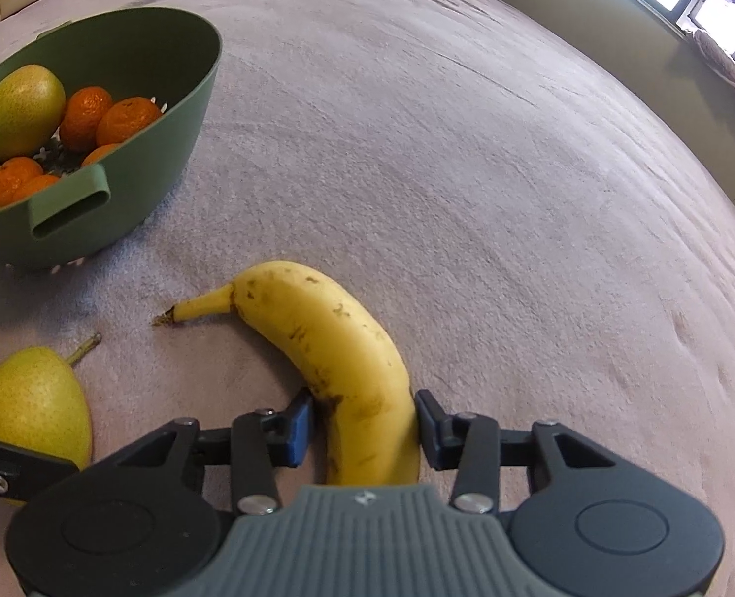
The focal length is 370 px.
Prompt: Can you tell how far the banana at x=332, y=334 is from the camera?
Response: 145 millimeters

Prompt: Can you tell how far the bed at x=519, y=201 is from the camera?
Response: 272 millimeters

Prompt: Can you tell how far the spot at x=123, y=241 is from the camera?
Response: 171 millimeters

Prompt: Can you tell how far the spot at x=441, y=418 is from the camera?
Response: 109 millimeters

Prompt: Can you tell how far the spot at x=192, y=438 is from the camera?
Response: 81 millimeters

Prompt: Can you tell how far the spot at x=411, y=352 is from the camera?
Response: 180 millimeters

